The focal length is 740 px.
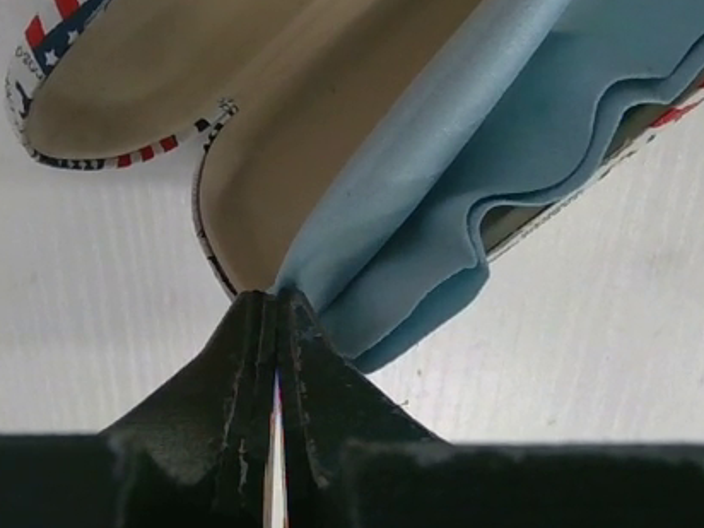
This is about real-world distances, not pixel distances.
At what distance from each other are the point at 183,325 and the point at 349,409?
0.392 feet

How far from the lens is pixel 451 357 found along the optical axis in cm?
20.9

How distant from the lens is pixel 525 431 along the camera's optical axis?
0.740 feet

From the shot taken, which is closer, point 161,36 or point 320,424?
point 320,424

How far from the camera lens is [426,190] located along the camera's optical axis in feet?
0.46

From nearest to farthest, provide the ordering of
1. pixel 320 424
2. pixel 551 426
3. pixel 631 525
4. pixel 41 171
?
pixel 631 525, pixel 320 424, pixel 41 171, pixel 551 426

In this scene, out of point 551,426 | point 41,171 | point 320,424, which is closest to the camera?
point 320,424

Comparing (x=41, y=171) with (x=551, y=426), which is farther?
(x=551, y=426)

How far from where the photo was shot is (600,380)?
21.8 cm

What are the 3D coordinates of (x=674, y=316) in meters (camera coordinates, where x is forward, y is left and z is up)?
(0.209, -0.088, -0.015)

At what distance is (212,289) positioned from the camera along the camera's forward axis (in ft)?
0.63

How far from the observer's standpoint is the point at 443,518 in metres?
0.03

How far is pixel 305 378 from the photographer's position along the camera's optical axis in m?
0.10

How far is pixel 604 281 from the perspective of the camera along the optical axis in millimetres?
201

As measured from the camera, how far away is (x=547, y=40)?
0.456ft

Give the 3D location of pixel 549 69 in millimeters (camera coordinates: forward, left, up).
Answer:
(138, -37, 36)

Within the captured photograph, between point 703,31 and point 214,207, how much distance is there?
0.10 metres

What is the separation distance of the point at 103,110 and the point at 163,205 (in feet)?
0.10

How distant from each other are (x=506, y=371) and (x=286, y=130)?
9.7 cm

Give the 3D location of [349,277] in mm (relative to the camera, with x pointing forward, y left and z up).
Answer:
(144, 0, -3)

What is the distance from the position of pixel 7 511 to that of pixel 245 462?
0.04 m

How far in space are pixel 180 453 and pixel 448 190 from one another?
8.3cm

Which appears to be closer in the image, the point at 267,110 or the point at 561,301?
the point at 267,110
